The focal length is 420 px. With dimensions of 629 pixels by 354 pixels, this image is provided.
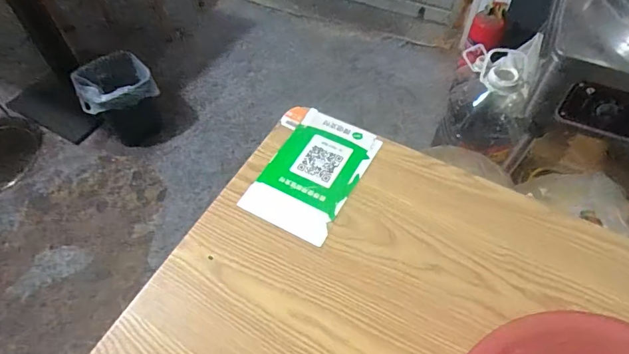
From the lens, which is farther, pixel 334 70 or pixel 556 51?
pixel 334 70

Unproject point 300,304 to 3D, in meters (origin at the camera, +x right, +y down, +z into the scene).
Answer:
(-0.019, 0.173, 0.576)

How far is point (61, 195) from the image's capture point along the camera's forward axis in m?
1.524

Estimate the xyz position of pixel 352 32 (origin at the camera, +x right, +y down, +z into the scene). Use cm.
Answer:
(19.4, -74.2, 218.1)

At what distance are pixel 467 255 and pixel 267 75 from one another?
5.079 feet

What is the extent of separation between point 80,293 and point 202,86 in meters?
0.983

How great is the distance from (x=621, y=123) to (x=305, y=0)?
1.744 meters

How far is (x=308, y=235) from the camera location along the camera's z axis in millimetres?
632

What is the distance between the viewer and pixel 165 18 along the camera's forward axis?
2.138 metres

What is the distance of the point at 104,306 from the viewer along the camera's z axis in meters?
1.291

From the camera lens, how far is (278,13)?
2259 millimetres

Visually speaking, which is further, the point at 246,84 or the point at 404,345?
the point at 246,84

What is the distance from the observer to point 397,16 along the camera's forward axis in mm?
2250

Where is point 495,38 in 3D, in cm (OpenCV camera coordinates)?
(71.2, -54.2, 166.3)

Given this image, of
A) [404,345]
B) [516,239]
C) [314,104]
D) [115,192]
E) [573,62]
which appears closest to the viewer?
[404,345]

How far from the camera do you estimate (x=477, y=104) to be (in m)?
1.334

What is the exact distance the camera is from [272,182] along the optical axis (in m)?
0.684

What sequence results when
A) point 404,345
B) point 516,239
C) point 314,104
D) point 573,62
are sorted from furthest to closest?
point 314,104 → point 573,62 → point 516,239 → point 404,345

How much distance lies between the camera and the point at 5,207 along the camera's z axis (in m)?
1.476

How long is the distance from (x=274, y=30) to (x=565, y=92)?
4.983 ft

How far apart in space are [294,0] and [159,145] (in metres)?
1.177

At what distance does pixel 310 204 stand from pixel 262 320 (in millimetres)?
188

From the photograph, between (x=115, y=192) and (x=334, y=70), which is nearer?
(x=115, y=192)
